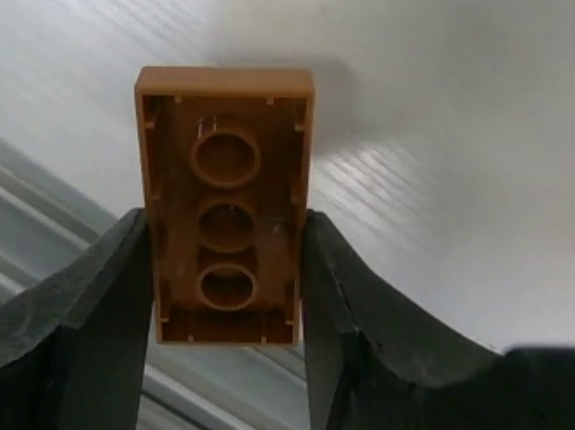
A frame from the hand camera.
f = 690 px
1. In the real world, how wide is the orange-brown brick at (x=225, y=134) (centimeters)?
3.1
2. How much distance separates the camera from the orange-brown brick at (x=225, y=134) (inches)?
5.2
